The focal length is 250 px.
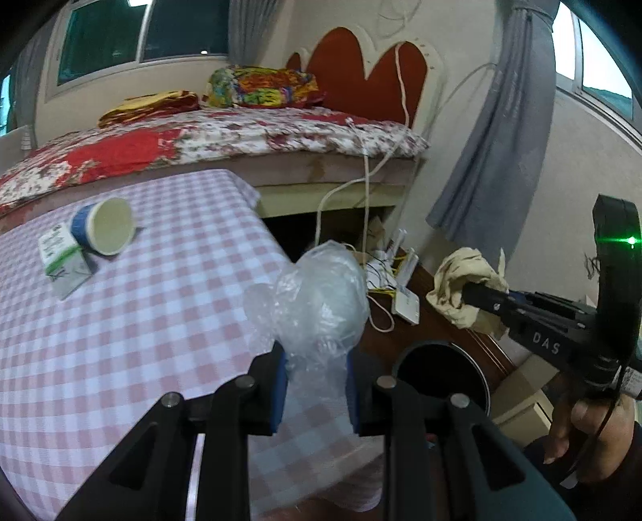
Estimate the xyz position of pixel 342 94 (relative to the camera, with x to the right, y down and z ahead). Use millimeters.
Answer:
(147, -918, 1012)

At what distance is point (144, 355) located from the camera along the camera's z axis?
15.2 cm

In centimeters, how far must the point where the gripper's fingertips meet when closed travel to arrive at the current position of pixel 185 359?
10.4

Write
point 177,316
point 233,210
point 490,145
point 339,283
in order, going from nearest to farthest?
point 339,283, point 177,316, point 233,210, point 490,145

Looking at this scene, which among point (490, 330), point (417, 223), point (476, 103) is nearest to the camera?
point (490, 330)

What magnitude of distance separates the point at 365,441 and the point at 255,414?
11.0 cm

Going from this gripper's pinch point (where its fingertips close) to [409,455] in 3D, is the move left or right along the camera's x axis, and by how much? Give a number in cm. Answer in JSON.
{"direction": "right", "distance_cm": 2.3}

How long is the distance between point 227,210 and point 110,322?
220 millimetres

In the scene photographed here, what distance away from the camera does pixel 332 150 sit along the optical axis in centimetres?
60.3

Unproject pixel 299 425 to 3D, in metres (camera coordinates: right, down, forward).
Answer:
(-0.010, 0.098, 0.137)

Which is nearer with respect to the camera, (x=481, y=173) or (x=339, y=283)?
(x=339, y=283)

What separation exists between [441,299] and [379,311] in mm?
683

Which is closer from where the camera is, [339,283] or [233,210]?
[339,283]

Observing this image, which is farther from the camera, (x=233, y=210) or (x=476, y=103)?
(x=476, y=103)

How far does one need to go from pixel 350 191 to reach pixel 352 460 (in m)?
0.740

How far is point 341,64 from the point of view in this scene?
947 mm

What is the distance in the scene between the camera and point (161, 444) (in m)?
0.043

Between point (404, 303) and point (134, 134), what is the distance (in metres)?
0.965

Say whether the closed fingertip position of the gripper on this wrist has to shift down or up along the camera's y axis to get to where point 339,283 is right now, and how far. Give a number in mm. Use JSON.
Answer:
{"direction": "up", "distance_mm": 29}

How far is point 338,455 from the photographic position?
124mm

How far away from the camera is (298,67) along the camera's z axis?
1275 millimetres

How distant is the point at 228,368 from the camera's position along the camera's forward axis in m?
0.160

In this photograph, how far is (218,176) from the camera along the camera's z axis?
1.386 feet

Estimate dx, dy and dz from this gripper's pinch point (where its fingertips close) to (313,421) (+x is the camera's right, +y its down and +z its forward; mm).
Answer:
(0, 62, 10)

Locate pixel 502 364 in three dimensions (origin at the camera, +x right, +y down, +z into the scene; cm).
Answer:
(70.1, 34.0, 66.2)

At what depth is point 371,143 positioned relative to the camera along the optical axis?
64.8 centimetres

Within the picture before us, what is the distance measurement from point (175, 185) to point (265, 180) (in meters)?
0.251
